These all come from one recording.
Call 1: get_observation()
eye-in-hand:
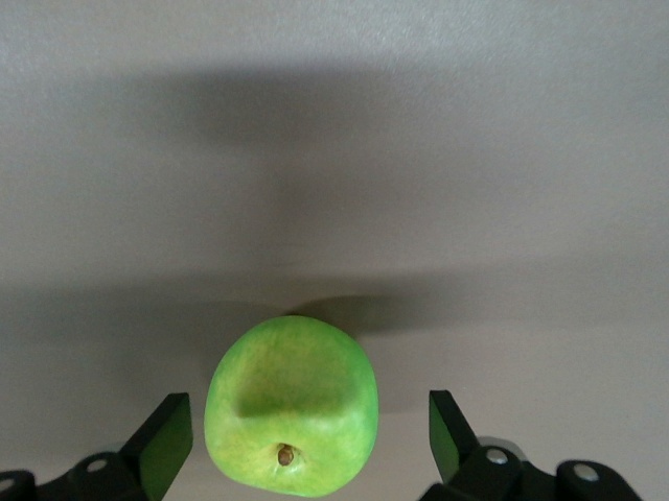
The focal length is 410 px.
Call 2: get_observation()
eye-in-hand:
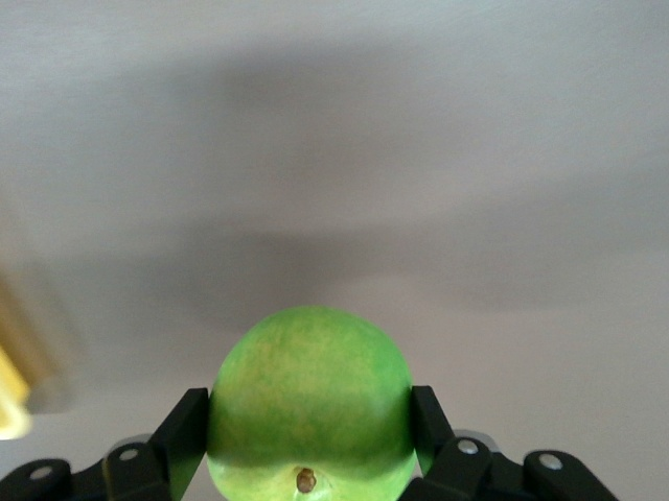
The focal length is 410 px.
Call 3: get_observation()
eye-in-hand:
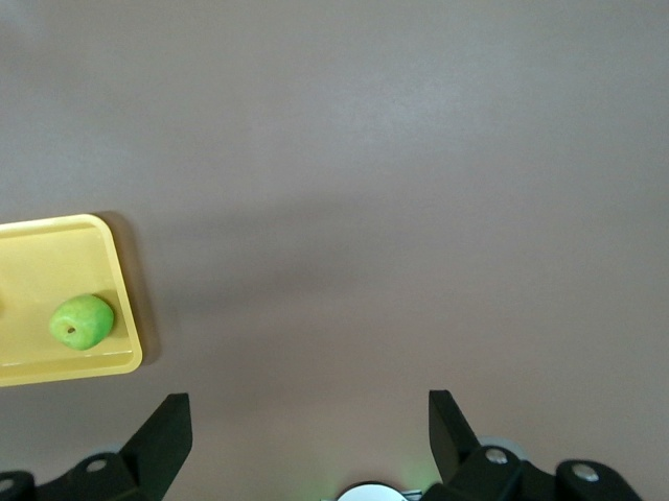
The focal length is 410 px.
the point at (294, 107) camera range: 57.6 cm.
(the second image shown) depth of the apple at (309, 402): 13.2 cm.
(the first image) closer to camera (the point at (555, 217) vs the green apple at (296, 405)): The green apple at (296, 405).
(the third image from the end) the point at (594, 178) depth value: 18.3 cm.
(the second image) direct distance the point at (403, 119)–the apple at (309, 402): 16.5 cm.
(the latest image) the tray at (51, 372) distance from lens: 66.2 cm.
